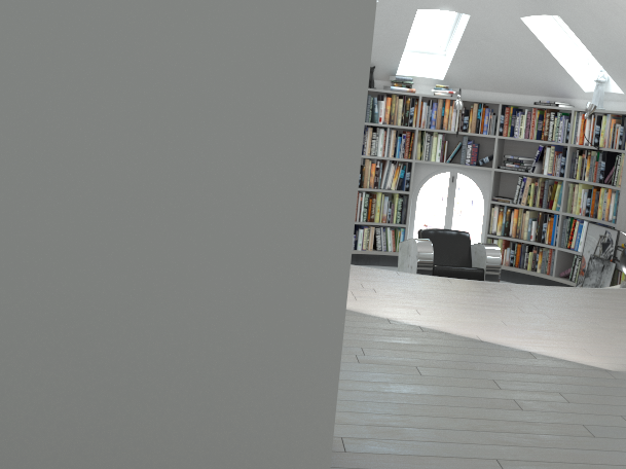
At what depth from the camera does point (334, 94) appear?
2.33 m

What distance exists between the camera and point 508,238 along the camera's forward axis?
10.4 meters

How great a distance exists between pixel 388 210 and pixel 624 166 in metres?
2.85

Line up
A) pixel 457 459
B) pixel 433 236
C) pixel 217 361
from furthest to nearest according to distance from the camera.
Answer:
pixel 433 236, pixel 457 459, pixel 217 361

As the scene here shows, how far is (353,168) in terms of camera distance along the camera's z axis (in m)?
2.36

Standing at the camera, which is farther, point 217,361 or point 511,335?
point 511,335

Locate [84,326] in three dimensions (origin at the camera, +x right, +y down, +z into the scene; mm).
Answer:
(-577, 232, 2375)

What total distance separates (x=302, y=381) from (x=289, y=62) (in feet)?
2.73

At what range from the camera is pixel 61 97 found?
2286mm

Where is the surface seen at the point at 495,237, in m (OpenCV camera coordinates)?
(2.12, 0.03, 10.48)

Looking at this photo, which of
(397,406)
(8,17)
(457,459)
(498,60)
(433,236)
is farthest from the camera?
(498,60)

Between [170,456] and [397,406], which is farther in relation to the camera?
[397,406]

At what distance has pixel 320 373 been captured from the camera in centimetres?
243

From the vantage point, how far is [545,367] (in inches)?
167

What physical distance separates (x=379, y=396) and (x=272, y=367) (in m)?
1.29

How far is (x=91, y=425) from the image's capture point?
2.41m

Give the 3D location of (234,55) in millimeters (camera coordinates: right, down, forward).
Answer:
(-197, -453, 2297)

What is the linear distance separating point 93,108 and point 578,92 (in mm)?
8531

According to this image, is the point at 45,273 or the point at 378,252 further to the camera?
the point at 378,252

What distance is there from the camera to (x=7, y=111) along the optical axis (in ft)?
7.49

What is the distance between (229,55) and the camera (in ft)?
7.53

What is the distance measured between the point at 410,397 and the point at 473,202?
32695mm

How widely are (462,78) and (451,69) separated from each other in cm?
21
